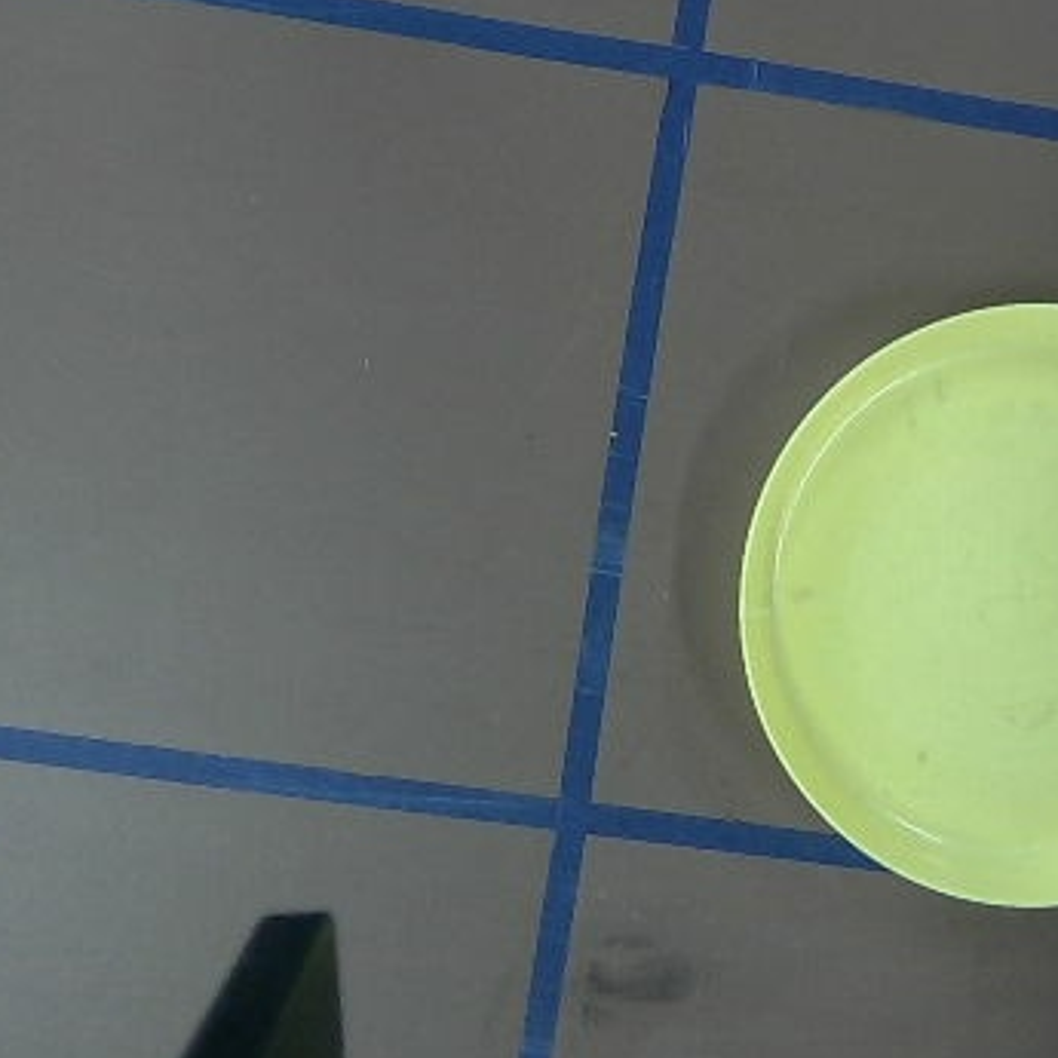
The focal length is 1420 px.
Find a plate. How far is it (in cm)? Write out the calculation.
Location: (1038, 602)
Edge pixels: (1033, 305), (1033, 906)
Size in pixels = 906 - 305 = 601 px
Real size ≈ 18.5 cm
Depth = focal length × real size / size in pixels = 1420 × 18.5 / 601 = 43.7 cm
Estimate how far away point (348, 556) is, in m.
0.436
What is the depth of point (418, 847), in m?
0.438
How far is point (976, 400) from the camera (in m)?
0.445
